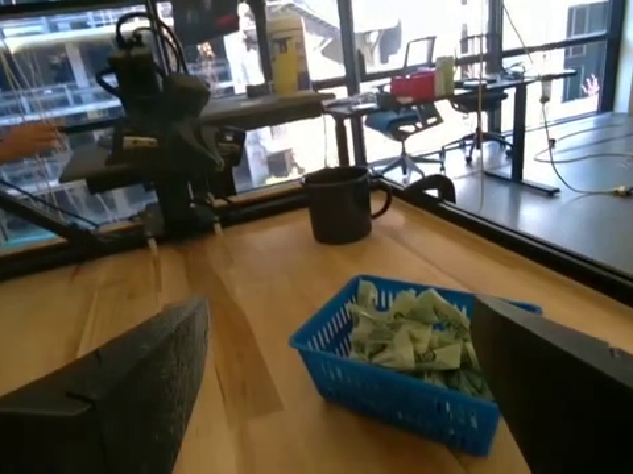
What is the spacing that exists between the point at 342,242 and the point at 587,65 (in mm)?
4050

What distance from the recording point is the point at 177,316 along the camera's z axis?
0.091 metres

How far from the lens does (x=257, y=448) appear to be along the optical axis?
0.965ft

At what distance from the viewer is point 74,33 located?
8.757 feet

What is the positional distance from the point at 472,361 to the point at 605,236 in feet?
7.099

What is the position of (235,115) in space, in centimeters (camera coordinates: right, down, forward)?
(-20.0, -30.0, 104.6)

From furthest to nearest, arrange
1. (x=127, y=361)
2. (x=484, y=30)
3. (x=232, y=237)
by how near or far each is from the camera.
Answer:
(x=484, y=30)
(x=232, y=237)
(x=127, y=361)

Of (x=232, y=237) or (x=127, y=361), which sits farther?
(x=232, y=237)

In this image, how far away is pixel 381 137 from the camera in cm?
297.6

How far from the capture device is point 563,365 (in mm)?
75

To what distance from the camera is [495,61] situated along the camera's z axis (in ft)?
11.505

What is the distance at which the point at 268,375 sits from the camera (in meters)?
0.362

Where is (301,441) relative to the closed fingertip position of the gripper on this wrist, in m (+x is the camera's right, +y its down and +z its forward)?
(-0.018, 0.123, 0.185)

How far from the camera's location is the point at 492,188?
9.278 ft

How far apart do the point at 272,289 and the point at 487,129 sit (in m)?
3.095

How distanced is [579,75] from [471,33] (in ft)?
3.562

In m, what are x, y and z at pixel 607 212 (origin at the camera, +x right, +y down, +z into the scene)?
(1.532, -0.129, 2.277)

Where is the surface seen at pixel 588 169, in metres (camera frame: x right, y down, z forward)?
(1.766, -0.441, 2.804)

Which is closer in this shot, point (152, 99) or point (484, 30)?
point (152, 99)

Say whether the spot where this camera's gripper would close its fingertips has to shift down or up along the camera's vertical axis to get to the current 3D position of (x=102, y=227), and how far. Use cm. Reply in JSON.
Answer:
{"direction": "up", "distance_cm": 3.6}

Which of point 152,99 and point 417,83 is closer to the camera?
point 152,99

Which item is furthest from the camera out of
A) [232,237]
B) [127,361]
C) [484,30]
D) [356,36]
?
[484,30]

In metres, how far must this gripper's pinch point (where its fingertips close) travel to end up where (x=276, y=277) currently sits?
0.425

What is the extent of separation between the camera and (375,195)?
75.7 cm

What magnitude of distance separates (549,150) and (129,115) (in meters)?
3.411

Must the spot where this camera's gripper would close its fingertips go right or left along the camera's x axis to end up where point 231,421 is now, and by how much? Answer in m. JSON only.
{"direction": "left", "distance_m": 0.072}
